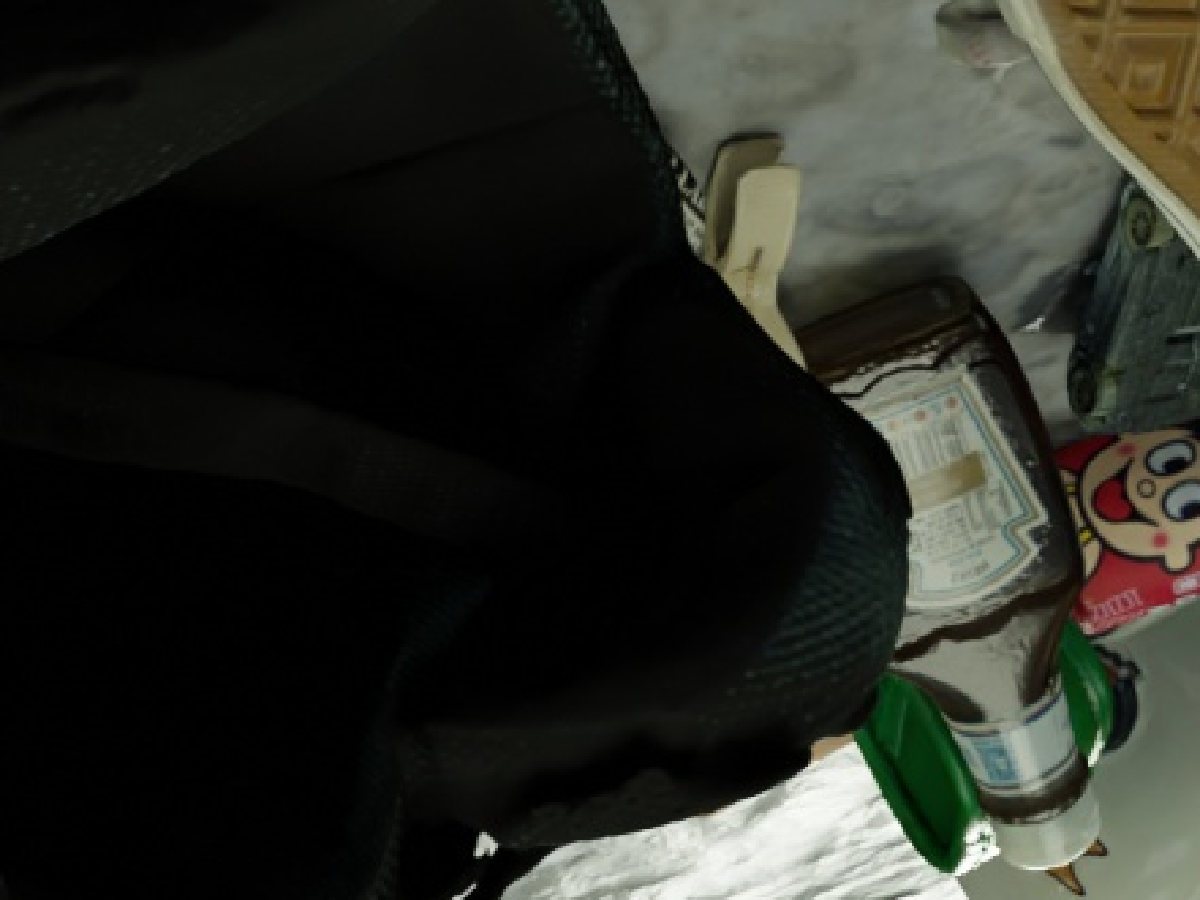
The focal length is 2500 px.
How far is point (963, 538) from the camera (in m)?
0.76
